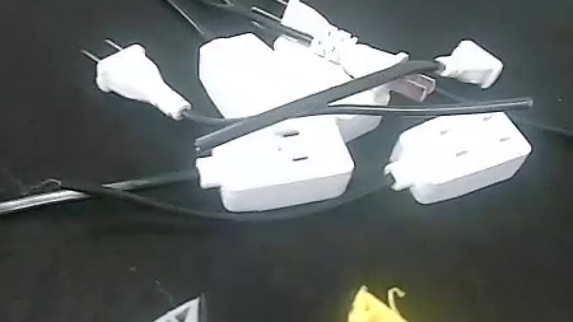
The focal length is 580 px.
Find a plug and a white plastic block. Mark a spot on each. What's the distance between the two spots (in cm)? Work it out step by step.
Plug: pixel (129, 74), depth ~ 23.3 cm
White plastic block: pixel (448, 157), depth ~ 22.7 cm
Offset across the image ~ 13.1 cm
Depth offset = 23.3 - 22.7 = 0.6 cm
Total distance = sqrt(offset across the image**2 + depth offset**2) = sqrt(13.1**2 + 0.6**2) = 13.1 cm
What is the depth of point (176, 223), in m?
0.212
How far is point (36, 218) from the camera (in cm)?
20.3
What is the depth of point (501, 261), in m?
0.226
